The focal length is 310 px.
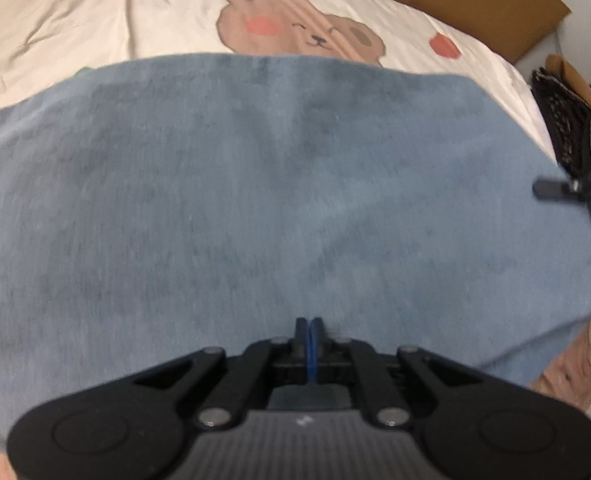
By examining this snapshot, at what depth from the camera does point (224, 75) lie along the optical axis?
17.6cm

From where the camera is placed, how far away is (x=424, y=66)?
29.8 cm

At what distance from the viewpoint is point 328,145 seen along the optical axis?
0.19 m

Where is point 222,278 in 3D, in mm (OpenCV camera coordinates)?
(-36, 19, 148)

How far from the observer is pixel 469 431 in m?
0.04

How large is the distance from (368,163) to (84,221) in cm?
17.6

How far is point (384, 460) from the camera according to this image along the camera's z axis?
0.04 meters

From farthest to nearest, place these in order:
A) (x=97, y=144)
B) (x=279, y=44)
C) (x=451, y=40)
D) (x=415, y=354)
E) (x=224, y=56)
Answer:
(x=451, y=40) → (x=279, y=44) → (x=224, y=56) → (x=97, y=144) → (x=415, y=354)

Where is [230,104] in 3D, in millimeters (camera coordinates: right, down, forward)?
(-41, -85, 174)

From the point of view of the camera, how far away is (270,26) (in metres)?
0.25

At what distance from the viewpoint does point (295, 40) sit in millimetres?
251

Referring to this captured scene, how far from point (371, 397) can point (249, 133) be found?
0.16 meters

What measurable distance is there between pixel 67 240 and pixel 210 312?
85mm

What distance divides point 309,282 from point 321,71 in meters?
0.15

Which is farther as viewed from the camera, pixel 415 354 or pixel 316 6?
pixel 316 6

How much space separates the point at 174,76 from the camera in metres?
0.17

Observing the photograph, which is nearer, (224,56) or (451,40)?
(224,56)

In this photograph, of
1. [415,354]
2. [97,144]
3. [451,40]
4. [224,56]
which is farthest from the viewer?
[451,40]

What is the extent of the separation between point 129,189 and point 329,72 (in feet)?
0.53

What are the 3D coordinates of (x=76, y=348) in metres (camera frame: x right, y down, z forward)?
(-0.107, 0.051, 0.113)

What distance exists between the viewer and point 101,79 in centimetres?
14.5

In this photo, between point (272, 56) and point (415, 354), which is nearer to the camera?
point (415, 354)

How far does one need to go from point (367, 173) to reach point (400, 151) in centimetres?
4.0
